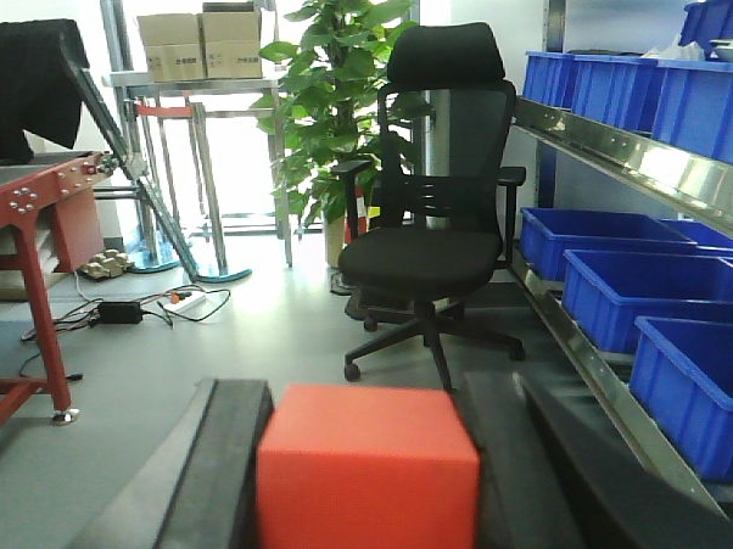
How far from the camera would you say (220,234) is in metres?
2.89

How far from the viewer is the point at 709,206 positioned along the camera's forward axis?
96.0 cm

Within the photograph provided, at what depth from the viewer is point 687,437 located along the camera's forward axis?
1.10m

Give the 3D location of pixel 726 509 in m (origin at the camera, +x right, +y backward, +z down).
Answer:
(0.576, -0.989, 0.376)

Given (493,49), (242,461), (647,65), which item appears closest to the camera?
(242,461)

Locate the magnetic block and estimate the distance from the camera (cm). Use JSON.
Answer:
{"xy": [369, 472], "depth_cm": 8.2}

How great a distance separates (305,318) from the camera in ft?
8.10

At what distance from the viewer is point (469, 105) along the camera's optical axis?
6.690 feet

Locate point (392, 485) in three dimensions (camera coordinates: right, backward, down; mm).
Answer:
(3, -82, 28)

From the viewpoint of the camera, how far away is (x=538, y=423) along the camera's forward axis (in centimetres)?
8.9

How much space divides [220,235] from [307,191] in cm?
46.9

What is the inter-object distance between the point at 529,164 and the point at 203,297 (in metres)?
1.50

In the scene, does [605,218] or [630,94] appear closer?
[630,94]

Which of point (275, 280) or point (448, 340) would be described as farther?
point (275, 280)

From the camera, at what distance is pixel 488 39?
6.316 feet

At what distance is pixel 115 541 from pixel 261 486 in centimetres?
2.0

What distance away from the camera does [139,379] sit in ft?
6.85

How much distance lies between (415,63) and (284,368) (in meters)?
1.14
